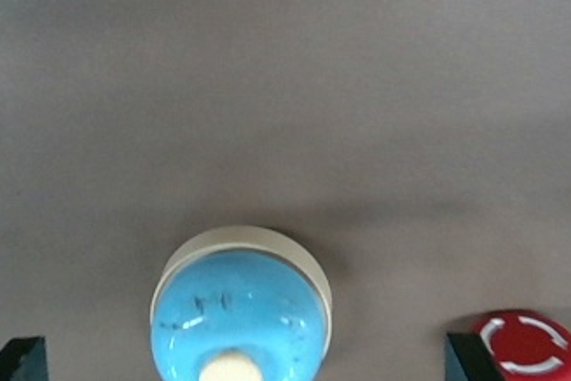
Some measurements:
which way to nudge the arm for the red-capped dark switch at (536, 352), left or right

right

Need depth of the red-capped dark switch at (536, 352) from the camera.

approximately 0.223 m

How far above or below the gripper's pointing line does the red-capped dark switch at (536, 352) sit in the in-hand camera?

down by 0.030 m

